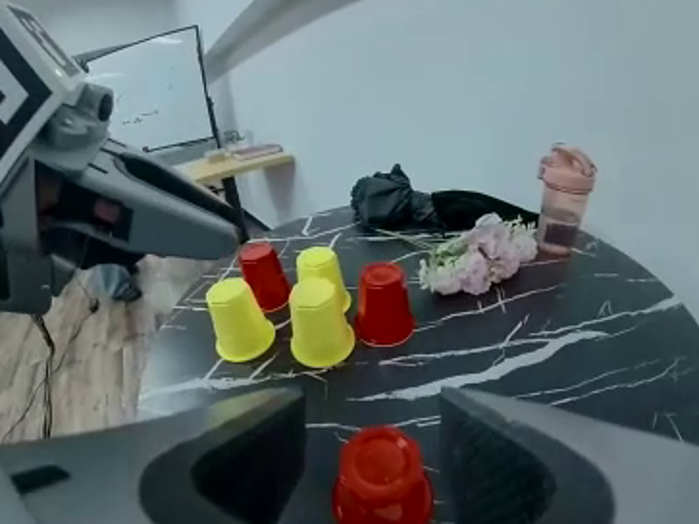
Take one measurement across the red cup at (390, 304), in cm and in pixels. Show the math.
Physical span ≈ 5.5 cm
Edge pixels: (359, 304), (409, 304)
Span in the image = 409 - 359 = 50 px
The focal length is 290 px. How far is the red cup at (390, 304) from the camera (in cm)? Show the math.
Depth = focal length · physical span / span in the image = 290 · 5.5 / 50 = 31.9 cm
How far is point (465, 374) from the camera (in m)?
0.28
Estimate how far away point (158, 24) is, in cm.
256.3
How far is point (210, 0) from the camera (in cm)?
145.2
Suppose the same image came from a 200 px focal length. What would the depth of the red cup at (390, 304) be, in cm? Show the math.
Depth = focal length · physical span / span in the image = 200 · 5.5 / 50 = 22.0 cm
